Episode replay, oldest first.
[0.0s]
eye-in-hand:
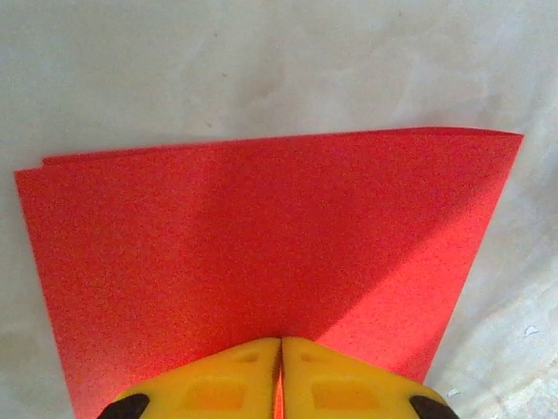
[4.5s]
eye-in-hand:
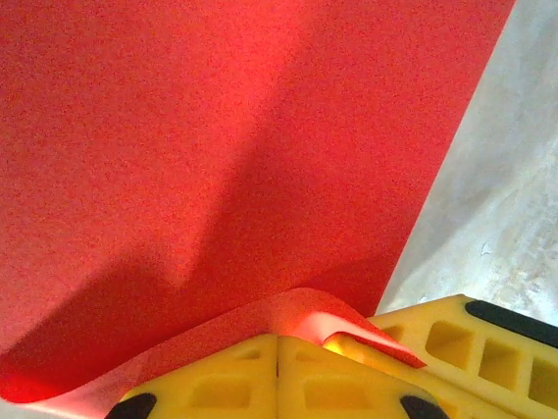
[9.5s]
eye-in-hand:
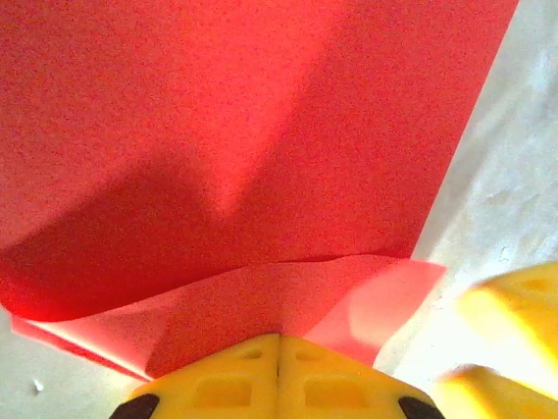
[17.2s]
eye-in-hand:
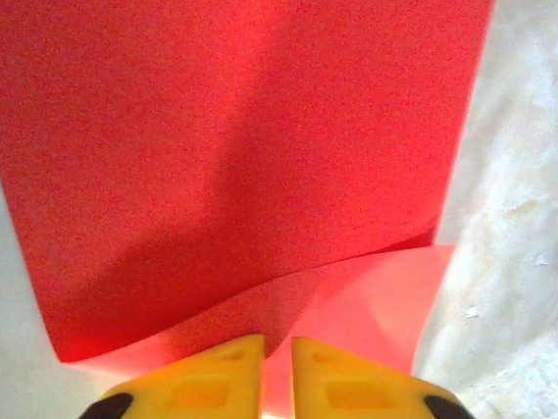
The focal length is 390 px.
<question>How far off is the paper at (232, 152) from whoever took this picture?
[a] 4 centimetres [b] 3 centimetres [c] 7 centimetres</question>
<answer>c</answer>
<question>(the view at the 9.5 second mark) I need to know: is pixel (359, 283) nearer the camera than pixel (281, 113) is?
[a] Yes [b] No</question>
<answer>b</answer>
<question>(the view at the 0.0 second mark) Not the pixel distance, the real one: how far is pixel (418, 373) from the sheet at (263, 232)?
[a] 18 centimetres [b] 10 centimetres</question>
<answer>b</answer>
